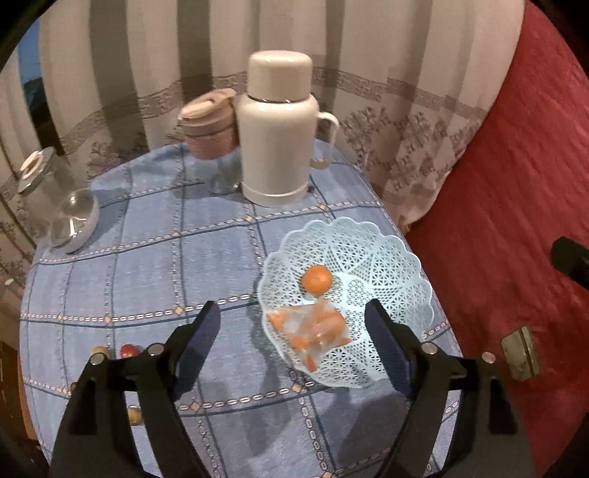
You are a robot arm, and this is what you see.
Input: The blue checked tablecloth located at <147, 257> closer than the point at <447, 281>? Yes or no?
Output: yes
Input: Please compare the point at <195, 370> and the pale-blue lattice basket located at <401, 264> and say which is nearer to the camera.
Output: The point at <195, 370>.
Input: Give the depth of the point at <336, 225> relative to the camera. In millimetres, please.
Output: The camera is 308mm from the point at <336, 225>.
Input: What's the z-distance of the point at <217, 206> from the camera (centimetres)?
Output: Its depth is about 37.8cm.
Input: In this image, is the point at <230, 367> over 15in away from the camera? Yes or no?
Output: no
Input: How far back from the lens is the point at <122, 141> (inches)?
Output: 15.7in or so.
